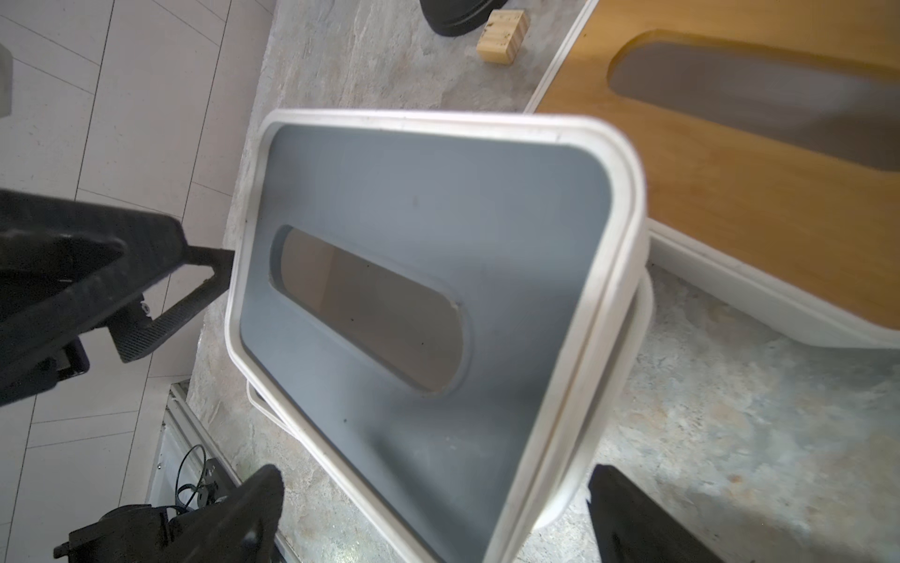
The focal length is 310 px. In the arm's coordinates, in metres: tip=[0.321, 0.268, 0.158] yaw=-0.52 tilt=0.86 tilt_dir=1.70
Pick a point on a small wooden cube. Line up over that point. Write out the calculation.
Small wooden cube: pixel (507, 22)
Going straight down, the gripper lands at: (437, 479)
Error right in the image ~ -0.017 m, after correcting for the viewing angle (in raw pixels, the point is right of the landing spot)
Error up in the image ~ 0.279 m
Image right, in the arm's axes = (cos(yaw), sin(yaw)) = (cos(-0.52), sin(-0.52)) = (0.868, -0.497)
Image up, in the arm's axes = (-sin(yaw), cos(yaw)) = (0.497, 0.868)
Move = error right * image right + error up * image up = -0.017 * (0.868, -0.497) + 0.279 * (0.497, 0.868) = (0.124, 0.251) m
New position = tip + move = (0.321, 0.268) + (0.124, 0.251) = (0.445, 0.519) m
Distance to move = sqrt(0.124**2 + 0.251**2) = 0.280 m
Lined up before moving (within 0.02 m)? 0.280 >= 0.02, so no
